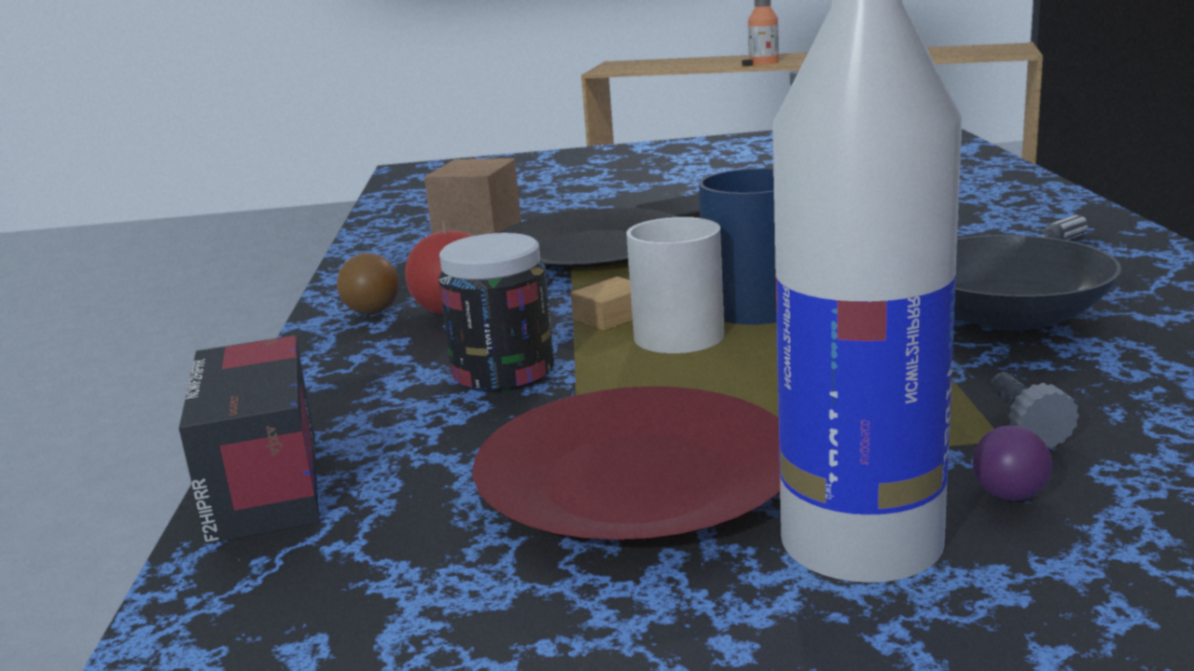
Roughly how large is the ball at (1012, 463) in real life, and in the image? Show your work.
Physical size ≈ 4.1 cm
Opposite edges: (973, 463), (1051, 463)
Size in the image = 1051 - 973 = 78 px
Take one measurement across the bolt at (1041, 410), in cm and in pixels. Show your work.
Physical size ≈ 6.2 cm
Opposite edges: (992, 382), (1072, 428)
Size in the image = √((1072 - 992)² + (428 - 382)²) = 92 px
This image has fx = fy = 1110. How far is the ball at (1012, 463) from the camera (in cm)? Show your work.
Depth = focal length · physical size / size in the image = 1110 · 4.1 / 78 = 58.3 cm
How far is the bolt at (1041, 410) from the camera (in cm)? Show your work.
Depth = focal length · physical size / size in the image = 1110 · 6.2 / 92 = 74.8 cm
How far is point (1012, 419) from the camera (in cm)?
69.5
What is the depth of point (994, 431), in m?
0.634
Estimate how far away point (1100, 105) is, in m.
2.700
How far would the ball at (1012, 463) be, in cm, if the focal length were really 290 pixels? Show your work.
Depth = focal length · physical size / size in the image = 290 · 4.1 / 78 = 15.2 cm
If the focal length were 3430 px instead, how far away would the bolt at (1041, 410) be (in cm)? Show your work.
Depth = focal length · physical size / size in the image = 3430 · 6.2 / 92 = 231.2 cm
